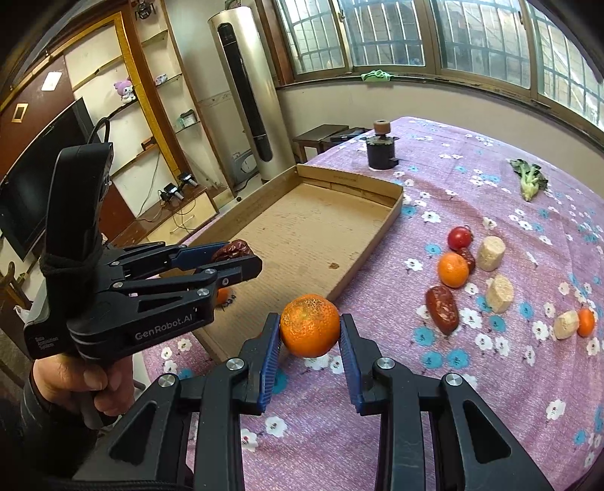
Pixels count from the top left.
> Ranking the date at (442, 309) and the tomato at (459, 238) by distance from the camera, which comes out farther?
tomato
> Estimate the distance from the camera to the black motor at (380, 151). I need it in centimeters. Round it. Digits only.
39
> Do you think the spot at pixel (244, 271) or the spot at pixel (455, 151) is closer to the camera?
spot at pixel (244, 271)
